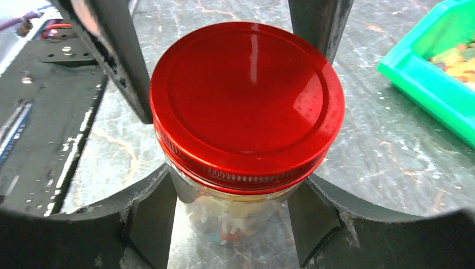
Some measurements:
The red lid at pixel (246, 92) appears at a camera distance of 8 cm.
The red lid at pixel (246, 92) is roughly 6 cm across.
